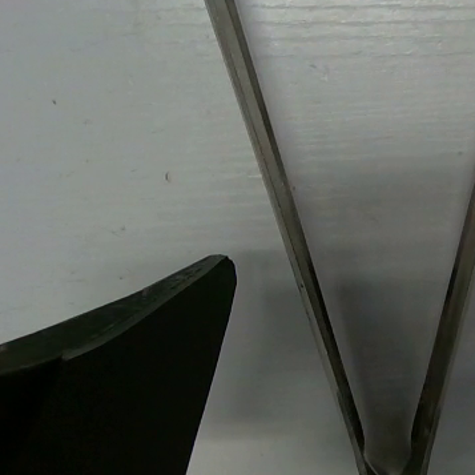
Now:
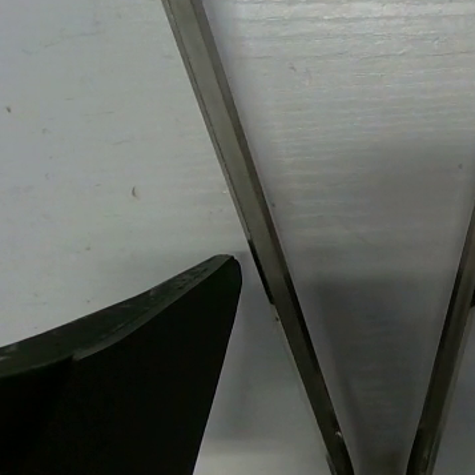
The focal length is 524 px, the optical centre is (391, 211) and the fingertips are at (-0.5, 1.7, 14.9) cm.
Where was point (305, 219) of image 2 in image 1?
[322, 201]
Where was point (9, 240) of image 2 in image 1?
[50, 221]
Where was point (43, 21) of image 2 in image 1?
[89, 22]
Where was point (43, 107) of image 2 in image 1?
[86, 99]
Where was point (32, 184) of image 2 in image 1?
[73, 169]
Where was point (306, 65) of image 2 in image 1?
[325, 63]
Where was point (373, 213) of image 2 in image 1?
[382, 196]
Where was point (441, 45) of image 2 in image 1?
[443, 47]
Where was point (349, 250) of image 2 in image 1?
[360, 232]
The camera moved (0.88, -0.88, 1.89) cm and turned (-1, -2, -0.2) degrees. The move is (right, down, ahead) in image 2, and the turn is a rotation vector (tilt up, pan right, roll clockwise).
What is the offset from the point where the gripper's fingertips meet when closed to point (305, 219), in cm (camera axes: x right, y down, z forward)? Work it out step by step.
In image 1: (322, 201)
Lens distortion: small
Corrected for the turn = (322, 201) rotated by (1, 2, 0.2) degrees = (341, 192)
Parallax in x = 341 - 305 = 36 px
Pixels from centre = 341 - 391 = -50 px
Depth = (focal length * move right - pixels from centre * move ahead) / parallax = (524 * 0.88 - (-50) * 1.89) / 36 = (461.12 - (-94.5)) / 36 = 555.62 / 36 = 15.4 cm
Right of the camera = (x - centre x) * depth / focal length = (305 - 391) * 15.4 / 524 = -2.5 cm
Down from the camera = (y - centre y) * depth / focal length = (219 - 211) * 15.4 / 524 = 0.2 cm
Offset = (right, down, depth) - fingertips = (-2.5, 0.2, 15.4) - (-0.5, 1.7, 14.9) = (-2.0, -1.5, 0.5) cm
Would the fingertips close on that exact spot? maybe
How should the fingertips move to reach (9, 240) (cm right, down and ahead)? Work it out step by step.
In image 1: (50, 221)
Lens distortion: small
Corrected for the turn = (50, 221) rotated by (1, 2, 0.2) degrees = (76, 211)
Parallax in x = 76 - 9 = 67 px
Pixels from centre = 76 - 391 = -315 px
Depth = (focal length * move right - pixels from centre * move ahead) / parallax = (524 * 0.88 - (-315) * 1.89) / 67 = (461.12 - (-595.35)) / 67 = 1056.47 / 67 = 15.8 cm
Right of the camera ≈ -11.7 cm
Down from the camera ≈ 0.9 cm
Offset = (right, down, depth) - fingertips = (-11.7, 0.9, 15.8) - (-0.5, 1.7, 14.9) = (-11.2, -0.8, 0.9) cm
Would the fingertips close on that exact spot? no
